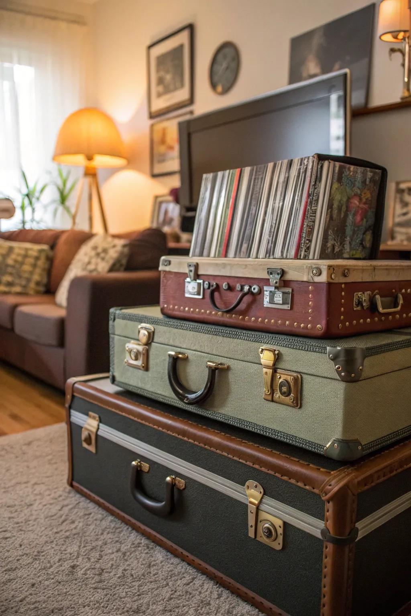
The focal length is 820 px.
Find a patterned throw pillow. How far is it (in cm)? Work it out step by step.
Position in the image: (94, 262)
Edges: (54, 298), (125, 240)
Size in pixels = √((125 - 54)² + (298 - 240)²) = 92 px
Physical size ≈ 41.5 cm
Depth = focal length × physical size / size in pixels = 820 × 41.5 / 92 = 369.9 cm
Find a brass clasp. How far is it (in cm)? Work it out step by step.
Position in the image: (279, 381)
Edges: (260, 347), (295, 408)
Size in pixels = √((295 - 260)² + (408 - 347)²) = 70 px
Physical size ≈ 15.6 cm
Depth = focal length × physical size / size in pixels = 820 × 15.6 / 70 = 182.7 cm
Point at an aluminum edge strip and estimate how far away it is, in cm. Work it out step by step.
Position in the image: (207, 477)
Edges: (70, 416), (320, 528)
Size in pixels = √((320 - 70)² + (528 - 416)²) = 274 px
Physical size ≈ 63.7 cm
Depth = focal length × physical size / size in pixels = 820 × 63.7 / 274 = 190.6 cm
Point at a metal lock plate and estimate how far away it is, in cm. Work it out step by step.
Position in the image: (262, 519)
Edges: (247, 481), (275, 549)
Size in pixels = √((275 - 247)² + (549 - 481)²) = 74 px
Physical size ≈ 15.9 cm
Depth = focal length × physical size / size in pixels = 820 × 15.9 / 74 = 176.2 cm
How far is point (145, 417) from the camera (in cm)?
208.4
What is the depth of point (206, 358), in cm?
198.6
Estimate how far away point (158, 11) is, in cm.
493.7
